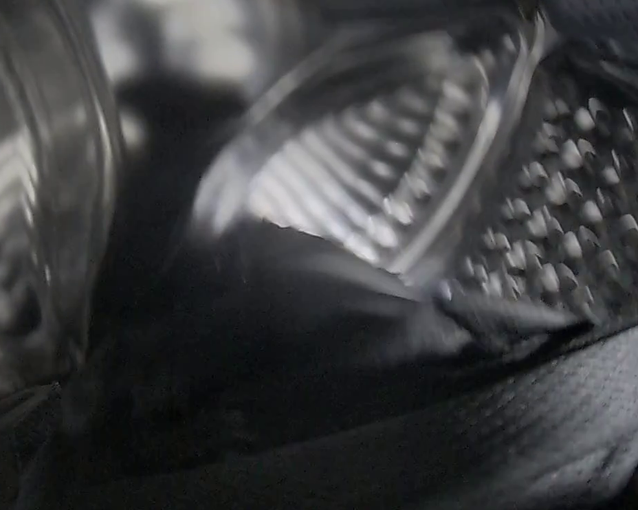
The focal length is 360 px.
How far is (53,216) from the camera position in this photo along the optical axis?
129 mm

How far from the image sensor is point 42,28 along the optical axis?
0.278 ft

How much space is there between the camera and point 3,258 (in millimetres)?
140

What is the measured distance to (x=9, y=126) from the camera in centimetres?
10.4

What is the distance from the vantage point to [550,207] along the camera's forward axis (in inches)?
8.98

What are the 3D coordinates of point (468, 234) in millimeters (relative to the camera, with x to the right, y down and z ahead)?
(113, -13, 270)

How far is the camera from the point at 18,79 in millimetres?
92

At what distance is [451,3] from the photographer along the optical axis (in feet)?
0.589

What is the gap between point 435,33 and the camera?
0.183 m

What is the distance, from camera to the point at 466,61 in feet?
0.705

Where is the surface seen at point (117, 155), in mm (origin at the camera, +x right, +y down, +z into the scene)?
(-76, -38, 118)
